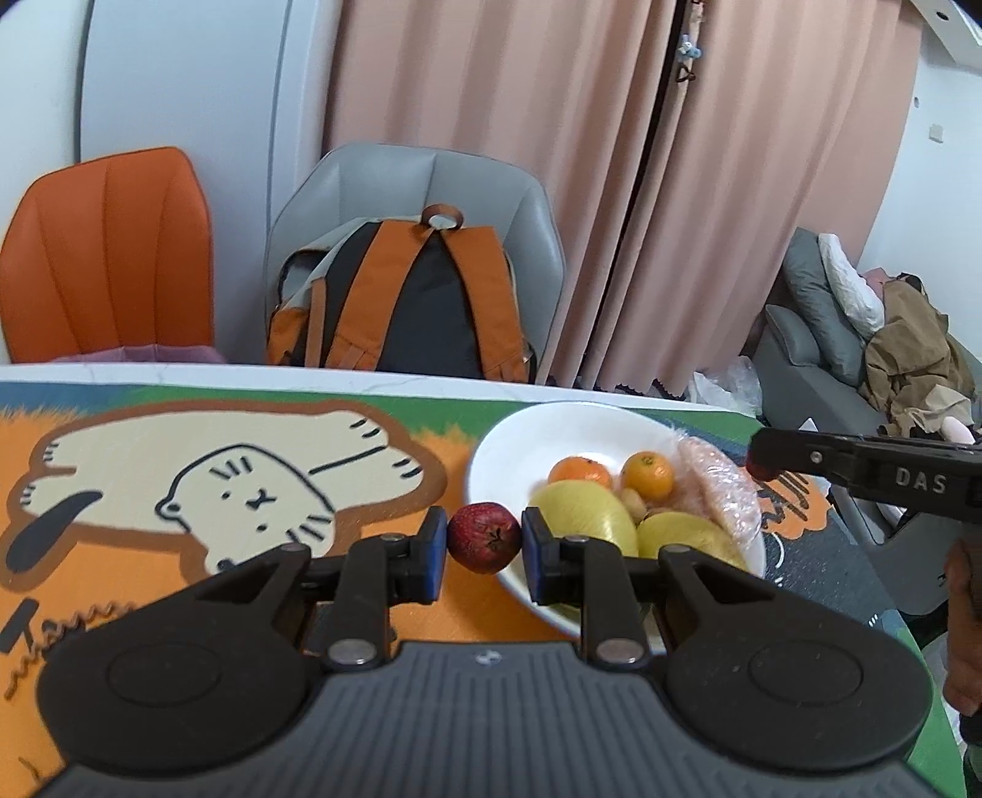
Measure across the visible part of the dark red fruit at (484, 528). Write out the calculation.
Actual size ~ 2.2 cm
Edge pixels: (484, 502), (484, 574)
Size in the image = 574 - 502 = 72 px
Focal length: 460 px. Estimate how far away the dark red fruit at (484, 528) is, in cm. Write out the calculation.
Distance = focal length * actual size / size in the image = 460 * 2.2 / 72 = 14.1 cm
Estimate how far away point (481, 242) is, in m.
0.636
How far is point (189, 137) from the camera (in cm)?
64.2
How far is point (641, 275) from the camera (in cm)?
152.5
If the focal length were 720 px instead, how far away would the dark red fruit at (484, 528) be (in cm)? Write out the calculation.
Distance = focal length * actual size / size in the image = 720 * 2.2 / 72 = 22.0 cm
